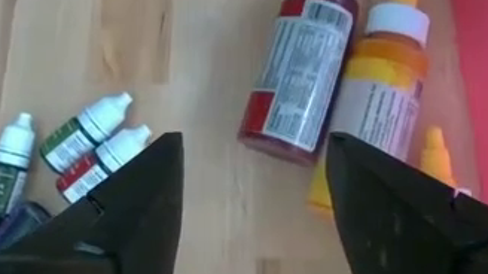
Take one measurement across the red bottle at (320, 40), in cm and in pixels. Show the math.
True size ~ 3.3 cm
Endpoints: (275, 27), (348, 48)
Size in the image = sqrt((348 - 275)**2 + (48 - 27)**2) = 76 px
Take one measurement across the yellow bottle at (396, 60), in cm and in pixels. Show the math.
True size ~ 3.0 cm
Endpoints: (355, 48), (426, 69)
Size in the image = sqrt((426 - 355)**2 + (69 - 48)**2) = 74 px
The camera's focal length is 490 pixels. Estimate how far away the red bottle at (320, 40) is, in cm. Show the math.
Distance from the camera = focal length * true size / size in the image = 490 * 3.3 / 76 = 21.3 cm
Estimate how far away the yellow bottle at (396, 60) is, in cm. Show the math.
Distance from the camera = focal length * true size / size in the image = 490 * 3.0 / 74 = 19.9 cm
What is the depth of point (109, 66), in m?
0.247
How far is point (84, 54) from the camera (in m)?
0.250
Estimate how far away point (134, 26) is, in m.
0.252
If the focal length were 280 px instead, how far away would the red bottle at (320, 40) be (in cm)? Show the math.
Distance from the camera = focal length * true size / size in the image = 280 * 3.3 / 76 = 12.2 cm
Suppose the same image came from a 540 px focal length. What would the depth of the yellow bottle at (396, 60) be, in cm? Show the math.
Distance from the camera = focal length * true size / size in the image = 540 * 3.0 / 74 = 21.9 cm
